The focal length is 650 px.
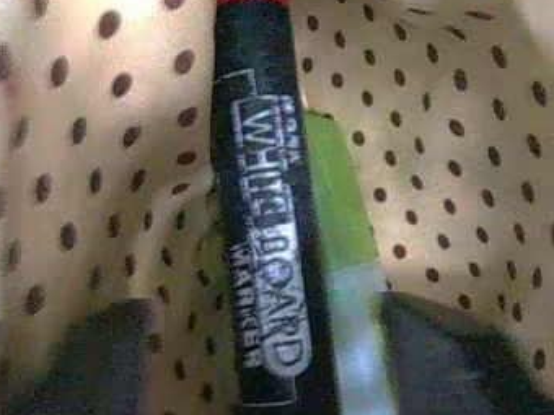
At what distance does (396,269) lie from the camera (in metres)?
0.147

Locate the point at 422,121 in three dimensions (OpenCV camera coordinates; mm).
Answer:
(31, -18, 143)

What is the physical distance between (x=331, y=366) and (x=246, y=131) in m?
0.048

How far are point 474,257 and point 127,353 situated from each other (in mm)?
89

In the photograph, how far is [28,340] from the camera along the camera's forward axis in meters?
0.072

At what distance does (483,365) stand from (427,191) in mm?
76

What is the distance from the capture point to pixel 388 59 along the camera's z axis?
143 millimetres

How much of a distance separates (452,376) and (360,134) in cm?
8.3

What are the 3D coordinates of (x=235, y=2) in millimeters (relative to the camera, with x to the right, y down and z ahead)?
(-8, -37, 120)

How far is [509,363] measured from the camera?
72mm

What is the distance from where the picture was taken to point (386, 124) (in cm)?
14.8

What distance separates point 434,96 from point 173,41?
0.205 ft

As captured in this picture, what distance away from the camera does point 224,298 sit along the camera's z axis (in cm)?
13.2

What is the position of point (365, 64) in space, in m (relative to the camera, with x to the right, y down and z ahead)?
(0.019, -0.031, 0.146)

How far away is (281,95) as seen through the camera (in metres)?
0.125

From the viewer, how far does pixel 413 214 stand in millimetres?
146

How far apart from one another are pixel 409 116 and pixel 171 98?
5.9 cm

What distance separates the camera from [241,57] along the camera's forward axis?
0.407ft
